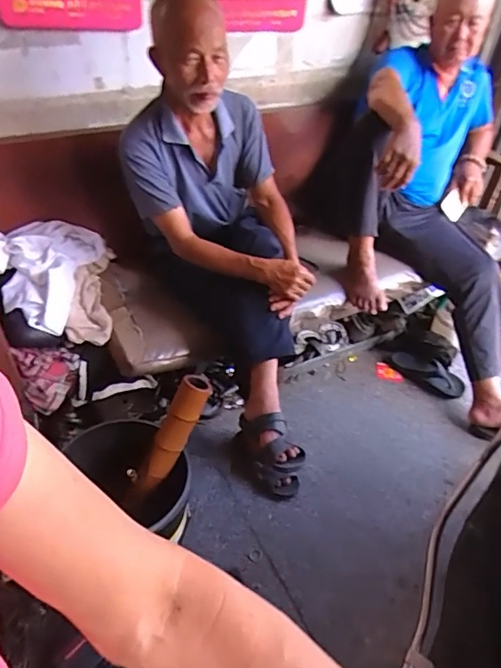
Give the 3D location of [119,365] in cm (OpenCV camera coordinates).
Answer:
(-34.4, 8.3, 132.0)

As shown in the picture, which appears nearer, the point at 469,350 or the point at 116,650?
the point at 116,650

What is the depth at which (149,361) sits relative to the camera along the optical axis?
51.75 inches

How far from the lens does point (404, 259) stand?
1751 mm

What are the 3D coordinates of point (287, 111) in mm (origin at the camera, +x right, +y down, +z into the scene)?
(122, -736, 1662)

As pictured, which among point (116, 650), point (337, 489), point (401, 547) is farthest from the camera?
point (337, 489)

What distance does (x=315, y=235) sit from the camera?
1.90 meters

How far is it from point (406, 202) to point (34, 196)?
1.22 metres

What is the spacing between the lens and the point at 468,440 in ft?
5.34

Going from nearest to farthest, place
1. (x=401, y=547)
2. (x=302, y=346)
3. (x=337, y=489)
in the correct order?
(x=401, y=547) → (x=337, y=489) → (x=302, y=346)

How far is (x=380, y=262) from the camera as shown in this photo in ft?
5.71

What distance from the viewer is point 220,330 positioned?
1.37m

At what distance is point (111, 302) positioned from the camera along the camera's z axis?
1459mm

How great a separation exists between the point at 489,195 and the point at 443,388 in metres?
0.84

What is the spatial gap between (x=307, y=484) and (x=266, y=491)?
12.6 cm

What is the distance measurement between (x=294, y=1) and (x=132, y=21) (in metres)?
0.47

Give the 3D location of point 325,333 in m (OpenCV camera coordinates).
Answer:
(0.276, -0.002, 1.844)

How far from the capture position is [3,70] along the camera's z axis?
53.46 inches

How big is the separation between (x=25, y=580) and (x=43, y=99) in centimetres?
149.8

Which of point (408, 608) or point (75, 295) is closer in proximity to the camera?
point (408, 608)

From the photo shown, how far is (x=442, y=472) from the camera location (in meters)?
1.52

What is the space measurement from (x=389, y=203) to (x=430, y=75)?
0.41m

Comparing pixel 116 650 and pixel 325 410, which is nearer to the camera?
pixel 116 650
